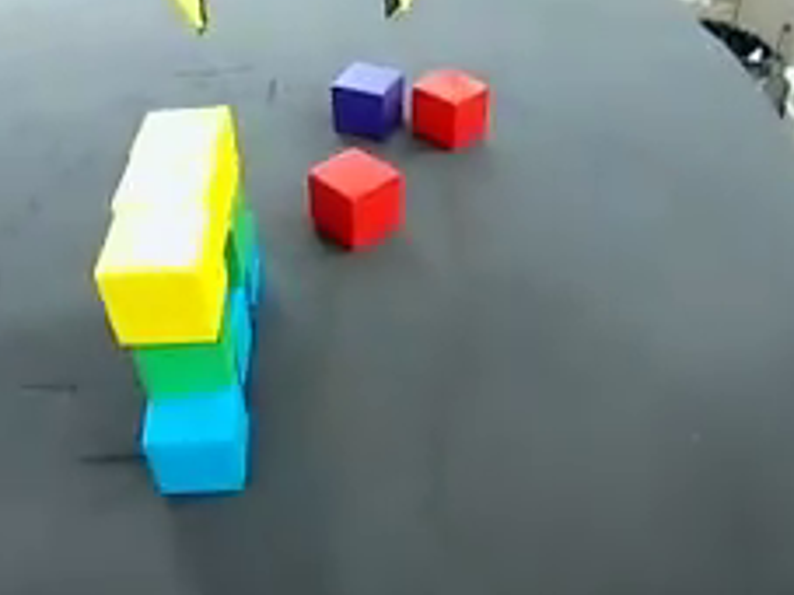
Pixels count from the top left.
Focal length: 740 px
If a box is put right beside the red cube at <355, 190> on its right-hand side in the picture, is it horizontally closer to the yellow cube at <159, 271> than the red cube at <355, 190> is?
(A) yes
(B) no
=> B
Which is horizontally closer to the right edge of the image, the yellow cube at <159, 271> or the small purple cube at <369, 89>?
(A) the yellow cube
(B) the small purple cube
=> B
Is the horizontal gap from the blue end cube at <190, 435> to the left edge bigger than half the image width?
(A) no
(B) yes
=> A
